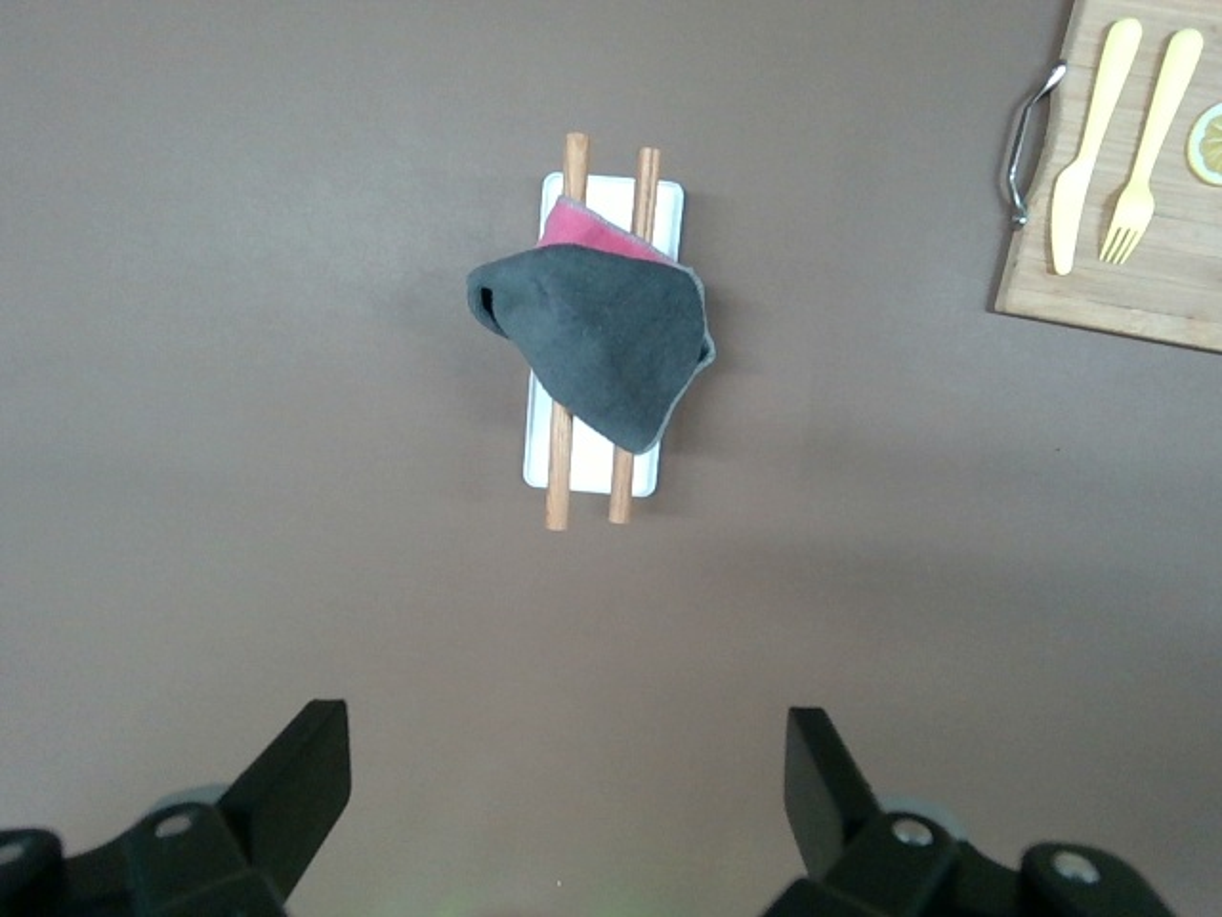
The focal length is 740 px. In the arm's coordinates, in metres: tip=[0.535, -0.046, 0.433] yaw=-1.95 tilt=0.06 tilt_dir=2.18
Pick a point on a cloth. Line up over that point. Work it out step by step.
Cloth: pixel (604, 316)
Going straight down, the gripper lands at: (619, 490)
Gap right in the picture: about -0.005 m
Gap up in the picture: about 0.111 m
Picture right, in the arm's axes = (cos(yaw), sin(yaw)) = (cos(-1.95), sin(-1.95)) = (-0.370, -0.929)
Picture up, in the arm's axes = (-sin(yaw), cos(yaw)) = (0.929, -0.370)
Move = gap right * picture right + gap up * picture up = -0.005 * (-0.370, -0.929) + 0.111 * (0.929, -0.370) = (0.105, -0.036) m
Target = tip + move = (0.535, -0.046) + (0.105, -0.036) = (0.640, -0.082) m
Distance to move = sqrt(0.105^2 + (-0.036)^2) = 0.111 m
Lined up before the move (within 0.02 m)? 0.111 >= 0.02, so no
